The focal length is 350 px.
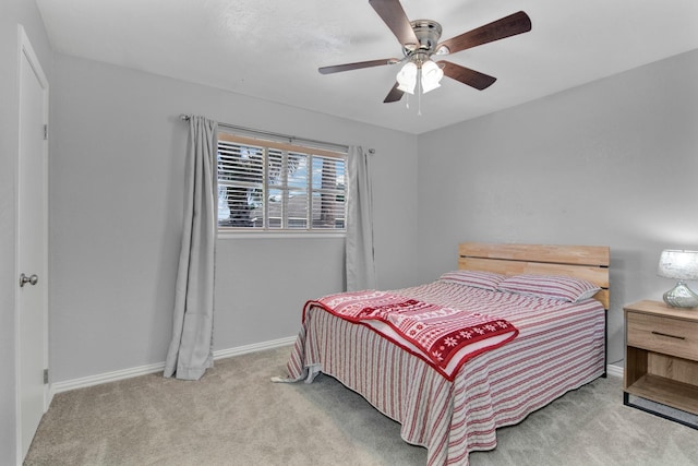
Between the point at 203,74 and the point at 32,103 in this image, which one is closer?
the point at 32,103

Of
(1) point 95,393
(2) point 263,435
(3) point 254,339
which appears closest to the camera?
(2) point 263,435

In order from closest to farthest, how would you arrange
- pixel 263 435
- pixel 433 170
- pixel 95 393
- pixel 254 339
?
pixel 263 435 → pixel 95 393 → pixel 254 339 → pixel 433 170

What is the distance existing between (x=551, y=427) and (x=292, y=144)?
321cm

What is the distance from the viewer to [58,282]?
102 inches

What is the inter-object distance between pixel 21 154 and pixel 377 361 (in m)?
2.25

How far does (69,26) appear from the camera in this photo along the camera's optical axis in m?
2.31

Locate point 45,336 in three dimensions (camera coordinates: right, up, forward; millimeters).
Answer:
(-2097, -715, 2434)

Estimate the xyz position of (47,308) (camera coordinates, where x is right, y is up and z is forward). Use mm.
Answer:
(-2115, -528, 2473)

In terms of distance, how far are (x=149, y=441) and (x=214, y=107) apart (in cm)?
264

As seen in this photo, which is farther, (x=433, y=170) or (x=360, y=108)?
(x=433, y=170)

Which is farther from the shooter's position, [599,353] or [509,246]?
[509,246]

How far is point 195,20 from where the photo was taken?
2219 mm

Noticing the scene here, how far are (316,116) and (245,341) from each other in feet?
8.08

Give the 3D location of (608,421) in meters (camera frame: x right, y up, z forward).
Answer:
(1.62, -1.18, 2.20)

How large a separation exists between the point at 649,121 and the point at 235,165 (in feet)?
11.7

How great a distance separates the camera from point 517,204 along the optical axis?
3.70 m

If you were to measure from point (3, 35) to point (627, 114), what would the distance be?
13.3ft

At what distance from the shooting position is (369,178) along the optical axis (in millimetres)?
4203

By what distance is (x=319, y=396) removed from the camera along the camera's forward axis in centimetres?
254

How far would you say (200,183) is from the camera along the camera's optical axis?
3.02 meters

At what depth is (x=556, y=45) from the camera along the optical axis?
248 centimetres

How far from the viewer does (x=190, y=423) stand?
2.19 m
